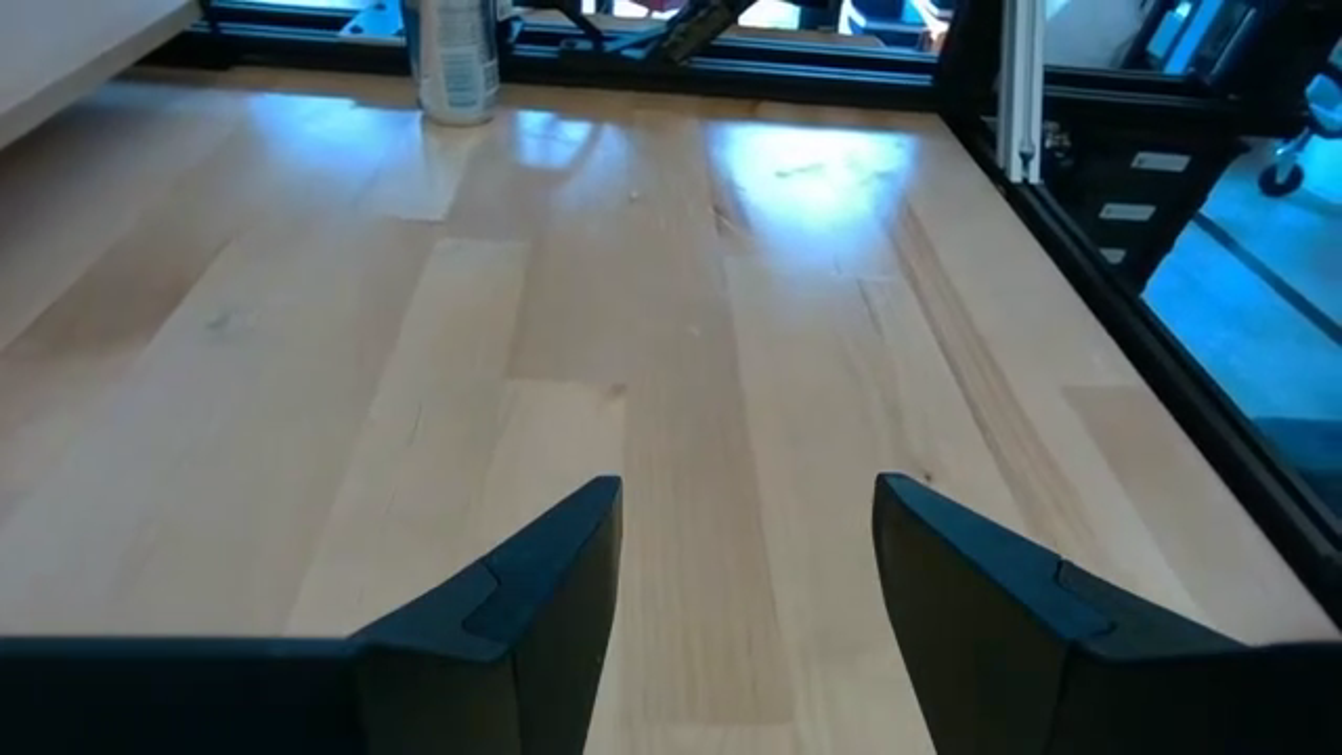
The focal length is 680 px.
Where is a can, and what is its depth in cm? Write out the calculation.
Position in the image: (445, 82)
Opposite edges: (412, 62), (498, 62)
Apparent size = 498 - 412 = 86 px
Physical size ~ 4.9 cm
Depth = focal length * physical size / apparent size = 680 * 4.9 / 86 = 38.7 cm
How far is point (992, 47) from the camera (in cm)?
46.8
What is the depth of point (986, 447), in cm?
26.2
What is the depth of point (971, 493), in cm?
24.5
